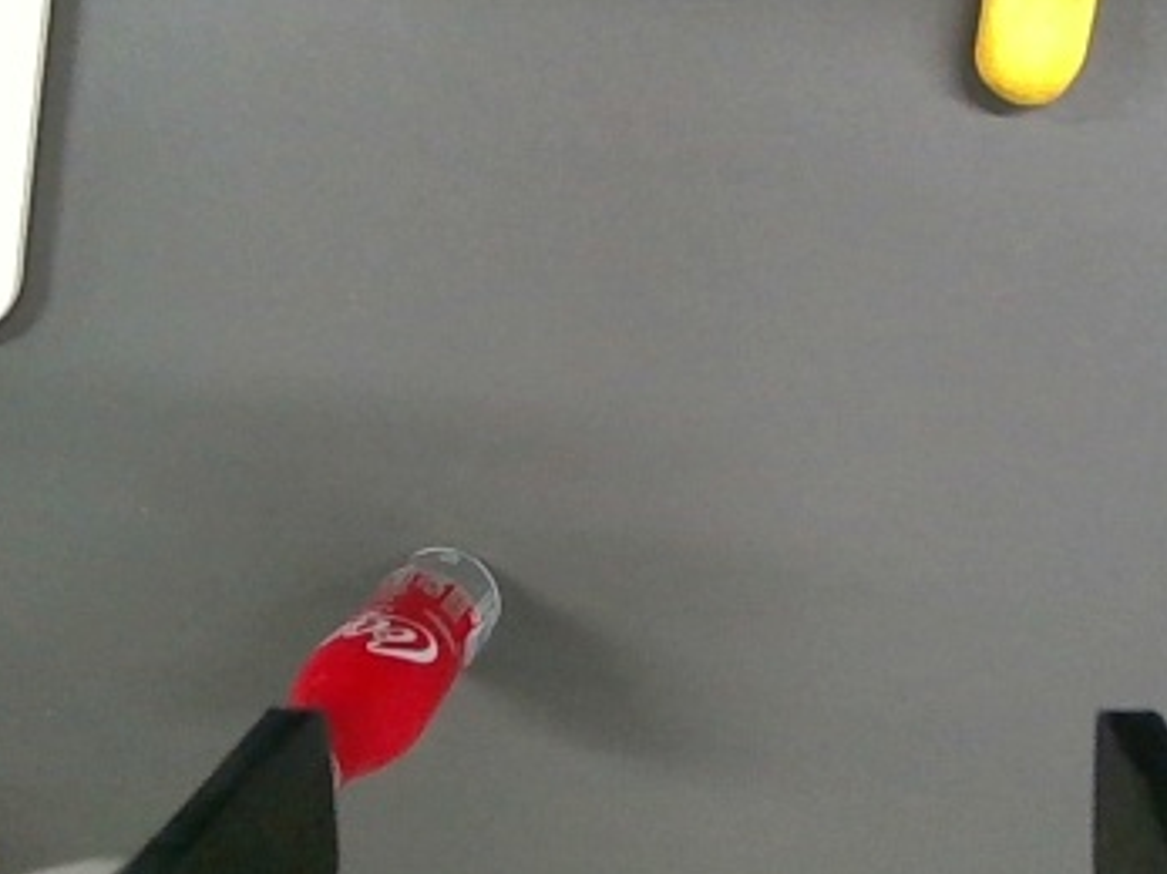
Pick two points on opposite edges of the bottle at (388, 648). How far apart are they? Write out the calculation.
Actual size ~ 4.6 cm
Endpoints: (357, 617), (442, 702)
Apparent size = sqrt((442 - 357)**2 + (702 - 617)**2) = 120 px
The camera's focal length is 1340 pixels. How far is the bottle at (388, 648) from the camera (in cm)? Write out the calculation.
Depth = focal length * actual size / apparent size = 1340 * 4.6 / 120 = 51.4 cm
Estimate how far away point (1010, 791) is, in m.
0.616
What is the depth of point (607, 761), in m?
0.613
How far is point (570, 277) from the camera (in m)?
0.582
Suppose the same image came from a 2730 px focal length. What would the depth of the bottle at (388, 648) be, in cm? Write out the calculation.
Depth = focal length * actual size / apparent size = 2730 * 4.6 / 120 = 104.6 cm
